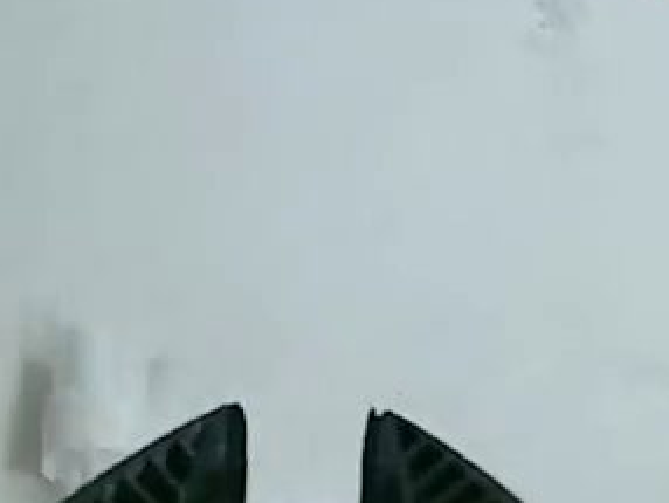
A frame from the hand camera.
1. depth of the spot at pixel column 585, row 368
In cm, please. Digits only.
37.3
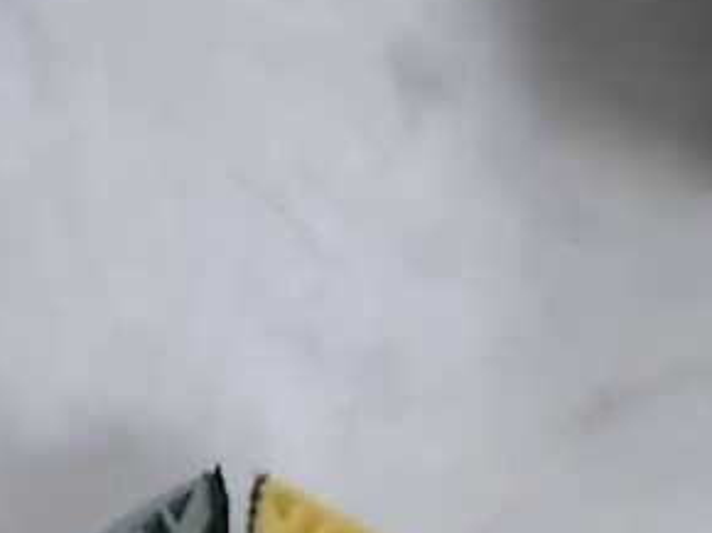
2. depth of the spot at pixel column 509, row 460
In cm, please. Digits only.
14.2
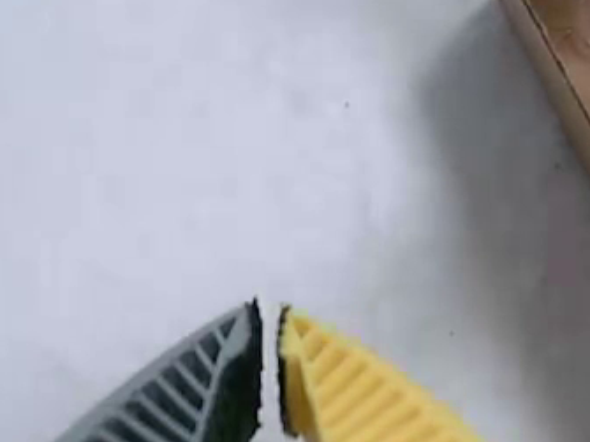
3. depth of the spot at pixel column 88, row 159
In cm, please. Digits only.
27.1
